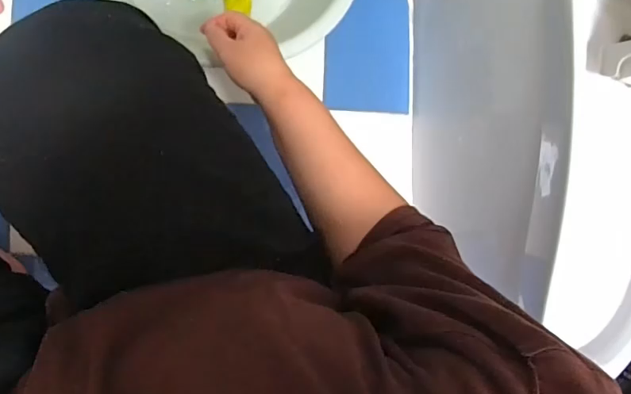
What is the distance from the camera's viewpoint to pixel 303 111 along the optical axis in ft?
1.494

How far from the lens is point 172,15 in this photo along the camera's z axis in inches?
26.73

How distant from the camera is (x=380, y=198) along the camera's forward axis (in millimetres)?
444

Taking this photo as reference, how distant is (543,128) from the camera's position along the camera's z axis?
0.551 m

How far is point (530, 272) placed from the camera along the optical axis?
1.904 feet

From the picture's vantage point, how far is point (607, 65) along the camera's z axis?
17.47 inches
